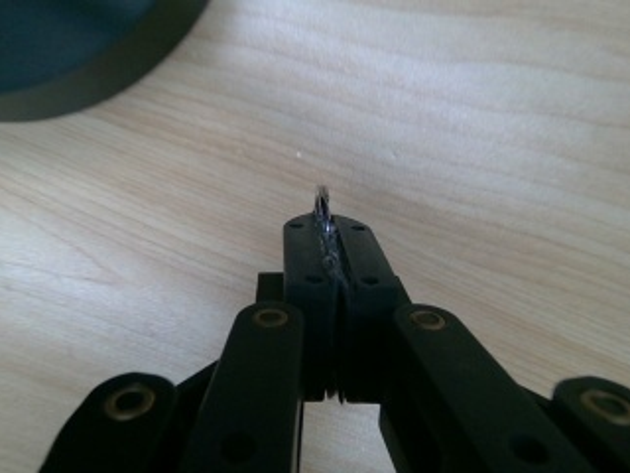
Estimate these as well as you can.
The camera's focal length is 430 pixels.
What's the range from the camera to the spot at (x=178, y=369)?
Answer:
Around 145 millimeters
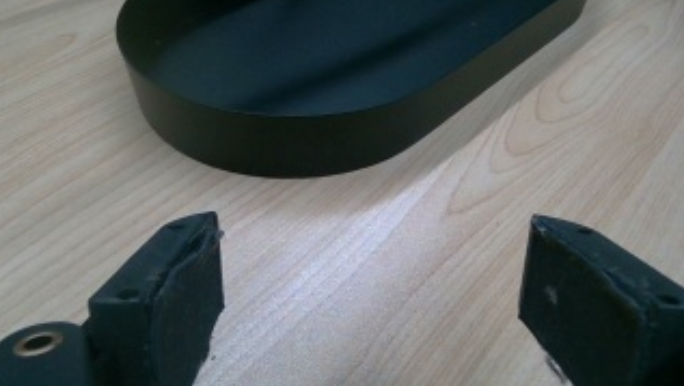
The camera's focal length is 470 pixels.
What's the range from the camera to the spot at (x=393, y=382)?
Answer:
Around 132 millimeters
